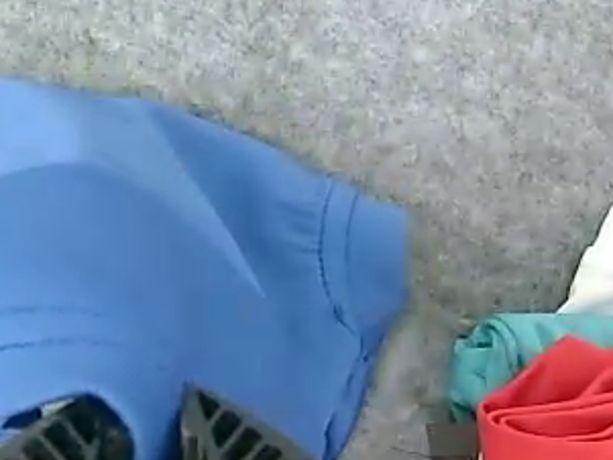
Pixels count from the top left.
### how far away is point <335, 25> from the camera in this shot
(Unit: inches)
13.5 in.

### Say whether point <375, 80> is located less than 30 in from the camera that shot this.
Yes.

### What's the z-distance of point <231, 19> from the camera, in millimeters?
334 mm.

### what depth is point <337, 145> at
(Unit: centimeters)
33.6 cm.

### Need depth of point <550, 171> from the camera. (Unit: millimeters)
354 mm.

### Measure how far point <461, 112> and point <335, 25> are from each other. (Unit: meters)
0.056 m.

